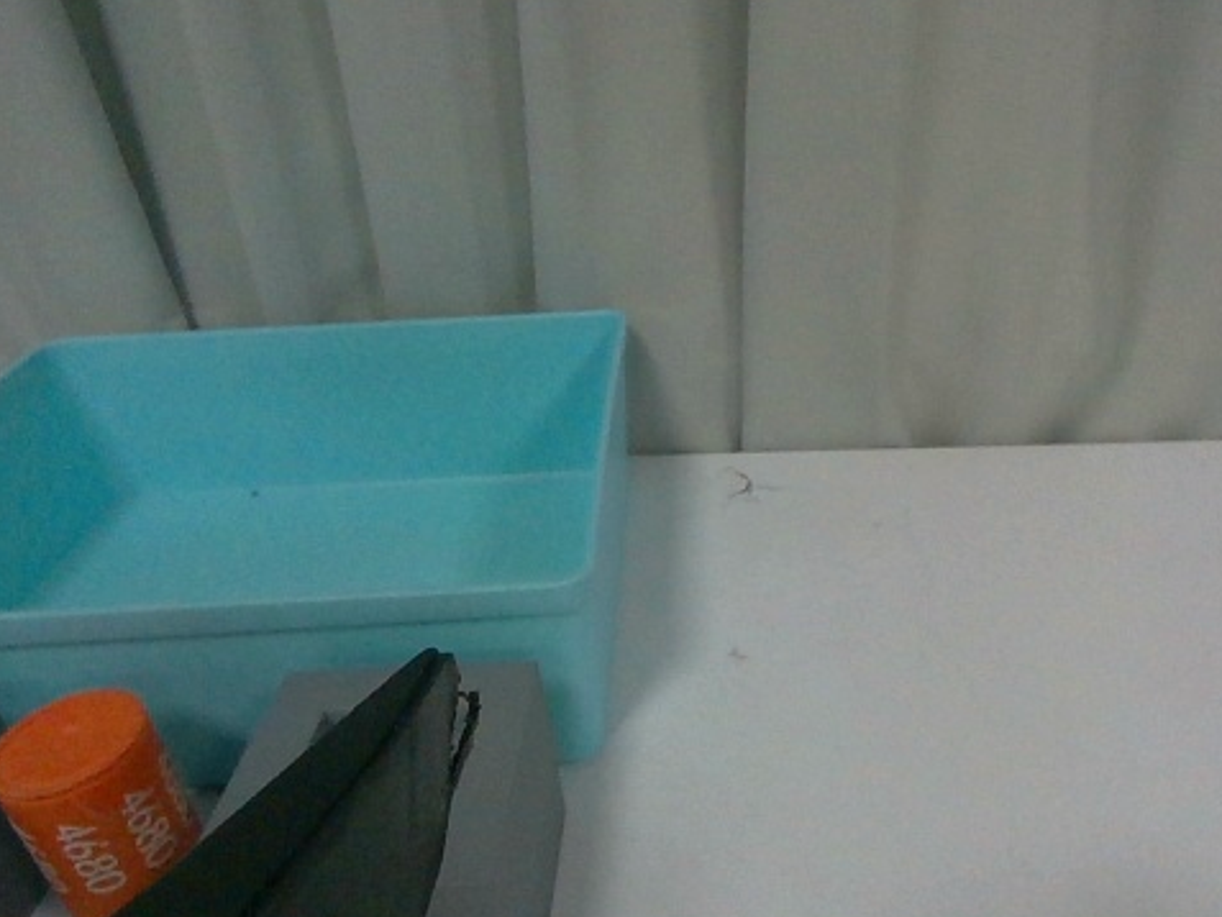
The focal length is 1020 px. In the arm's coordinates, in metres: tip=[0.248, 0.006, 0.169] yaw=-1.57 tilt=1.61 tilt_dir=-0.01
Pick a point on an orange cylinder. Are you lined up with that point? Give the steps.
Orange cylinder: at (88, 803)
Where the gripper would land, going straight down: below the image
Offset right in the image ≈ -0.223 m
Offset up in the image ≈ 0.151 m
Image right, in the arm's axes = (cos(yaw), sin(yaw)) = (cos(-1.57), sin(-1.57)) = (0.001, -1.000)
Image up, in the arm's axes = (-sin(yaw), cos(yaw)) = (1.000, 0.001)
Move = offset right · image right + offset up · image up = -0.223 · (0.001, -1.000) + 0.151 · (1.000, 0.001) = (0.151, 0.223) m
New position = tip + move = (0.248, 0.006) + (0.151, 0.223) = (0.399, 0.229) m
Length of the move = √(0.151² + 0.223²) = 0.269 m
Lined up (within 0.02 m)? 0.269 ≥ 0.02, so no
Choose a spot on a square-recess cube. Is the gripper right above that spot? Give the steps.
Square-recess cube: at (505, 828)
Where the gripper would land, going straight down: below the image
Offset right in the image ≈ -0.085 m
Offset up in the image ≈ 0.133 m
Image right, in the arm's axes = (cos(yaw), sin(yaw)) = (cos(-1.57), sin(-1.57)) = (0.001, -1.000)
Image up, in the arm's axes = (-sin(yaw), cos(yaw)) = (1.000, 0.001)
Move = offset right · image right + offset up · image up = -0.085 · (0.001, -1.000) + 0.133 · (1.000, 0.001) = (0.133, 0.085) m
New position = tip + move = (0.248, 0.006) + (0.133, 0.085) = (0.381, 0.091) m
Length of the move = √(0.133² + 0.085²) = 0.158 m
Lined up (within 0.02 m)? 0.158 ≥ 0.02, so no
